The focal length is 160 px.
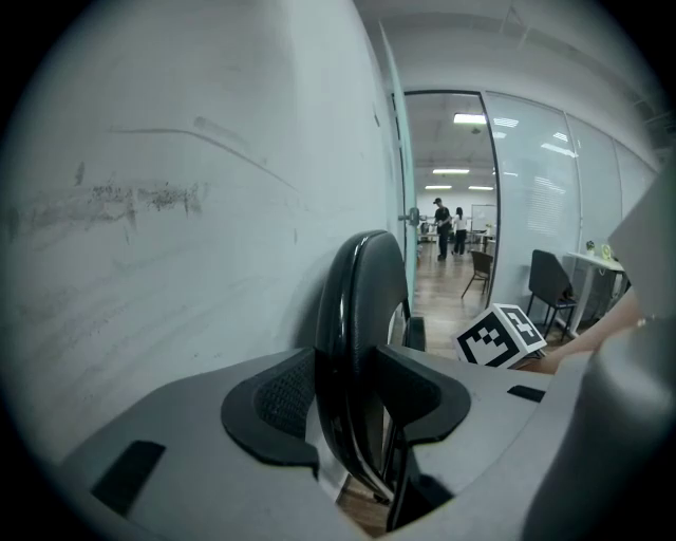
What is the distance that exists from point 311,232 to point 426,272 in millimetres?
3523

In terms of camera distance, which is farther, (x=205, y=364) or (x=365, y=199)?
(x=365, y=199)

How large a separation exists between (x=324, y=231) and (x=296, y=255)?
0.06m

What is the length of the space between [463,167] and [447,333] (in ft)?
17.81

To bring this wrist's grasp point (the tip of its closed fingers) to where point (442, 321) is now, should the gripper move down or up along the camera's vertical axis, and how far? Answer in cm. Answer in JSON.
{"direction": "down", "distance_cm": 50.7}

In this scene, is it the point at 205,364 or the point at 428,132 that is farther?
the point at 428,132

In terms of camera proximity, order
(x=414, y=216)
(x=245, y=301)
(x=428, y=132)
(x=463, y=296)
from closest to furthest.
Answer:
(x=245, y=301), (x=414, y=216), (x=463, y=296), (x=428, y=132)

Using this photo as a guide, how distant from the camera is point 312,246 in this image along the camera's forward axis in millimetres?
157

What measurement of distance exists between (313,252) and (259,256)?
2.62 inches

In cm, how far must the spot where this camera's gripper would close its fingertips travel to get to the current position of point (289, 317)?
5.6

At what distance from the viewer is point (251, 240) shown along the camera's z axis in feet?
0.30

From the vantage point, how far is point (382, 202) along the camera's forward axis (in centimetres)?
59.0

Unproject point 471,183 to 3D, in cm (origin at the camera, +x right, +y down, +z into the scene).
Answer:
(424.4, -280.5, 402.0)

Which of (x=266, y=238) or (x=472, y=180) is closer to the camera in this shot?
(x=266, y=238)

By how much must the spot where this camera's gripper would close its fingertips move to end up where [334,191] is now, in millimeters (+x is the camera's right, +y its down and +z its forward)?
(-18, -154, 86)

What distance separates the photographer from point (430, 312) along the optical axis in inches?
66.53

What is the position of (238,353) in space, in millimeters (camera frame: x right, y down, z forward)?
(-63, 52, 81)

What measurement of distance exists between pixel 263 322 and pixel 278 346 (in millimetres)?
27

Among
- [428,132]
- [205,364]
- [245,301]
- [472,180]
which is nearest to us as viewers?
[205,364]

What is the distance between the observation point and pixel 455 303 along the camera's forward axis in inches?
70.02

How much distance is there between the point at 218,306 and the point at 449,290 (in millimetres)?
2750

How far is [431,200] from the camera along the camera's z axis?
465.6 cm

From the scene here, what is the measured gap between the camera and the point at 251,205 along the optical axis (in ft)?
0.29

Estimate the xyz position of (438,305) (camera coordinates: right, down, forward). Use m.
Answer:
(1.202, 0.464, 1.787)

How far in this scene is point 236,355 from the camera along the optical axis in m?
0.08

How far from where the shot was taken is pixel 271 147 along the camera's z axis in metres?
0.10

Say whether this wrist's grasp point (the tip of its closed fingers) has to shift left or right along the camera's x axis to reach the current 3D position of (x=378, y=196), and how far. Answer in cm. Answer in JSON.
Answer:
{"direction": "right", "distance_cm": 11.5}
